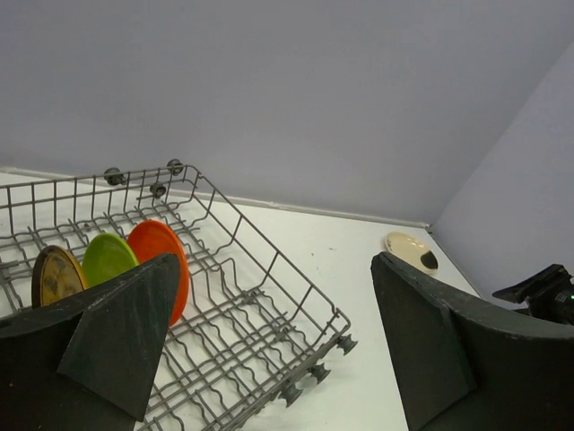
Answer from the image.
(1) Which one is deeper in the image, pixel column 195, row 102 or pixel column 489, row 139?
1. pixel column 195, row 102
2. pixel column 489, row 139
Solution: 2
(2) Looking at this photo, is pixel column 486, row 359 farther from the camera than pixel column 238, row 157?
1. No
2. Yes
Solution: 1
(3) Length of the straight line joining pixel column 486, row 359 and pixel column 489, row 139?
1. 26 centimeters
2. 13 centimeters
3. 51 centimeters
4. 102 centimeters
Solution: 4
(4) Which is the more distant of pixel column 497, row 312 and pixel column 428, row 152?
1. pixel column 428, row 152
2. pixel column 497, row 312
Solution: 1
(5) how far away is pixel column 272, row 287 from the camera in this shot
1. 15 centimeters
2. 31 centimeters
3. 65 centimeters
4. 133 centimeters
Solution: 3
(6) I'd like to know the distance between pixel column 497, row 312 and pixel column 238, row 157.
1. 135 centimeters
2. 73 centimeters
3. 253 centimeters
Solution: 2
